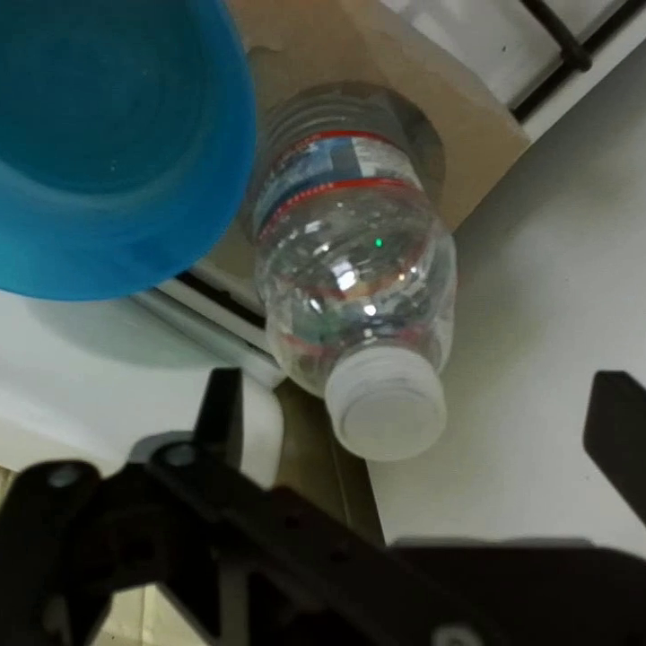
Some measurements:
Would you mind estimating how wide the white cap @ (381, 391) is, in centimetres? Digits only. -> 3.1
To pick up the bottle @ (353, 243), how wide is it across, in centimetres? Digits only. -> 6.3
